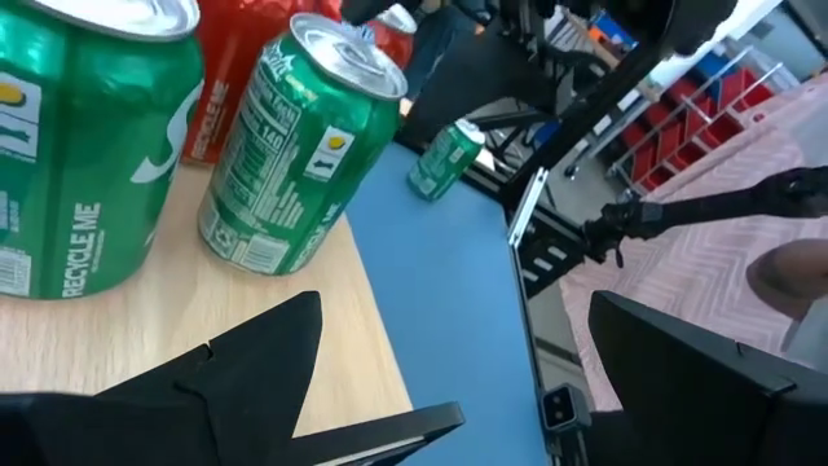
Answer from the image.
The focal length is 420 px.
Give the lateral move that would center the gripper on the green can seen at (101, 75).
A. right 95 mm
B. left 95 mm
B
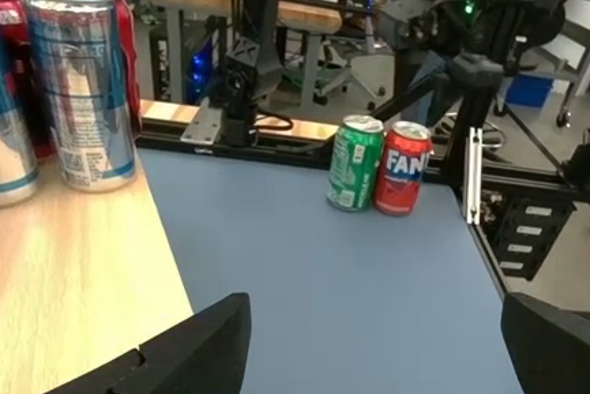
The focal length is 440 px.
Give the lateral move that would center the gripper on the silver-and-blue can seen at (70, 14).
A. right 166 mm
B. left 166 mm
B
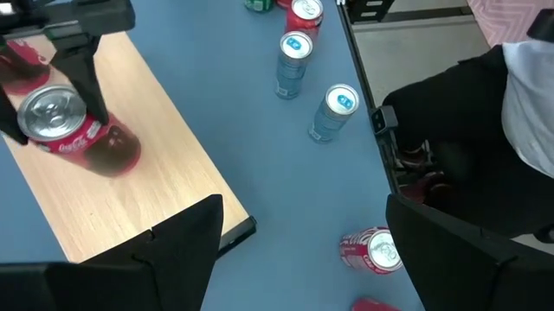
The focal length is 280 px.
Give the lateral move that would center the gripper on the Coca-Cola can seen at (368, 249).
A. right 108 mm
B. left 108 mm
A
